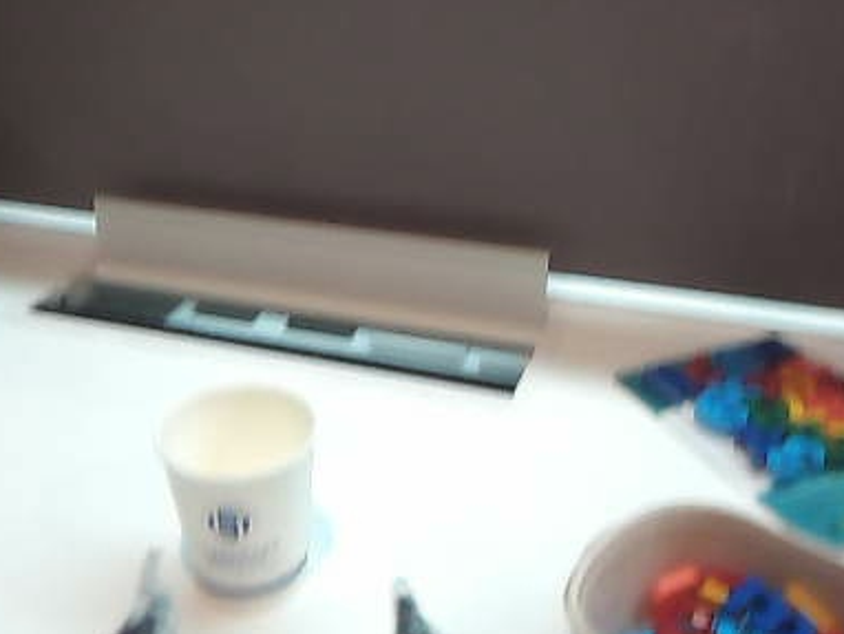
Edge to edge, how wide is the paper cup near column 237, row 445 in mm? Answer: 59 millimeters
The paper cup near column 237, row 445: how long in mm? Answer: 91 millimeters
